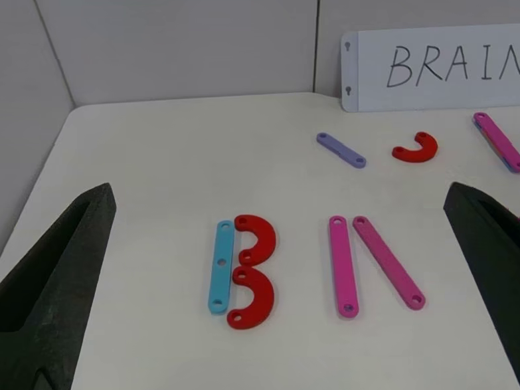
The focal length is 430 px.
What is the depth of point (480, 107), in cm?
62.6
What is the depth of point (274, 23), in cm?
61.6
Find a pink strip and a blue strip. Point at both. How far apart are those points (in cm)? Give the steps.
Pink strip: pixel (394, 270), depth ≈ 43.9 cm
Blue strip: pixel (225, 232), depth ≈ 48.0 cm
Gap across the image ≈ 17.9 cm
Depth gap = 48.0 − 43.9 = 4.1 cm
Straight-line distance = √(gap across the image² + depth gap²) = √(17.9² + 4.1²) = 18.4 cm
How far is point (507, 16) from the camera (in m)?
0.601
